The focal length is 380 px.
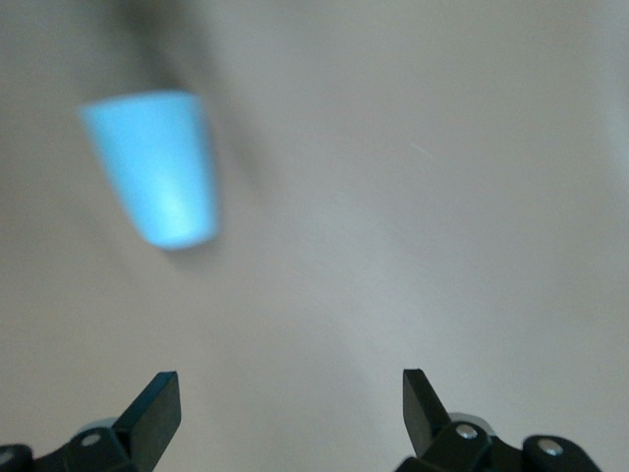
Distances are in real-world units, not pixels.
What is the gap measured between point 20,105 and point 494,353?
49.3 cm

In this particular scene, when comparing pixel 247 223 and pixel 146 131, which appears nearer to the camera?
pixel 146 131

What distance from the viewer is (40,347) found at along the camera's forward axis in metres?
0.345

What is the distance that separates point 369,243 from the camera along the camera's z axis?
36.0cm

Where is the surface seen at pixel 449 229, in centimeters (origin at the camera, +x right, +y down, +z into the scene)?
(12.8, -0.8, 36.6)

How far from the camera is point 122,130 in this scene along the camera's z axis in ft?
0.812

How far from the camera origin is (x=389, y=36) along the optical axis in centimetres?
32.2

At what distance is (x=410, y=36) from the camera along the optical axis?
32.3cm

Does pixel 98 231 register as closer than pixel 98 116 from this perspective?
No

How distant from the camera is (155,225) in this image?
263 millimetres

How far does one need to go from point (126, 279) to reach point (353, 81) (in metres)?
0.267

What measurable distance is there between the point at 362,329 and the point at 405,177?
0.506 ft

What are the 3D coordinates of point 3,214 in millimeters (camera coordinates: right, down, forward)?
(-264, -19, 317)

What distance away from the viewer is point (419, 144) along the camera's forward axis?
0.345m

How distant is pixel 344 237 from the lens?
0.356m

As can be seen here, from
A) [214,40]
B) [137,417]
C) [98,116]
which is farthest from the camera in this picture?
[214,40]

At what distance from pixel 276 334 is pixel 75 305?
0.184 m

